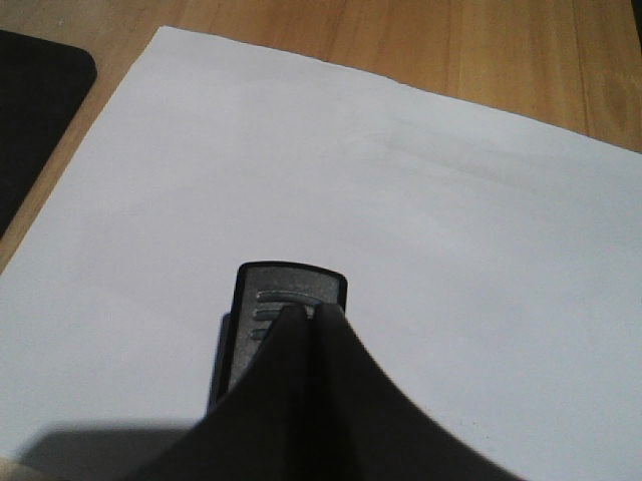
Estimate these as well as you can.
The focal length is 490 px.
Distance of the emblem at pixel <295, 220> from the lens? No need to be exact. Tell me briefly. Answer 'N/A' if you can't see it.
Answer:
N/A
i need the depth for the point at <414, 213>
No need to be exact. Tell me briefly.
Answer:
Somewhere near 24 centimeters.
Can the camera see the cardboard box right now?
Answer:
no
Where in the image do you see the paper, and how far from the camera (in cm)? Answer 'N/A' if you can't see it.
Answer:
<400, 200>, 24 centimeters
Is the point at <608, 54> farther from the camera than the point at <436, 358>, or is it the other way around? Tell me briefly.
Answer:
The point at <608, 54>.
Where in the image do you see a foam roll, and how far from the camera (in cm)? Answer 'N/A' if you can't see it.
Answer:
N/A
